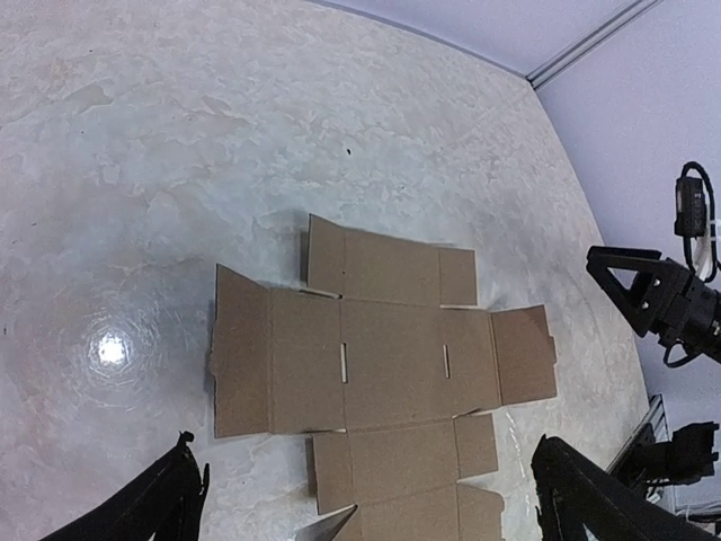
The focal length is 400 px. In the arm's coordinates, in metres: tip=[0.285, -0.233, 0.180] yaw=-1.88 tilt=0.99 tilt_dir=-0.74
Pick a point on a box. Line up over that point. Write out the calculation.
Box: pixel (384, 354)
Where the gripper would land: (222, 443)
Error right in the image ~ 0.126 m
Error up in the image ~ 0.072 m
Image right, in the arm's axes = (cos(yaw), sin(yaw)) = (cos(-1.88), sin(-1.88)) = (-0.304, -0.953)
Image up, in the arm's axes = (-sin(yaw), cos(yaw)) = (0.953, -0.304)
Move = error right * image right + error up * image up = 0.126 * (-0.304, -0.953) + 0.072 * (0.953, -0.304) = (0.030, -0.142) m
Goal = tip + move = (0.285, -0.233) + (0.030, -0.142) = (0.315, -0.375) m
Length of the move = sqrt(0.030**2 + (-0.142)**2) = 0.145 m
Lined up before the move (within 0.02 m)? 0.145 >= 0.02, so no
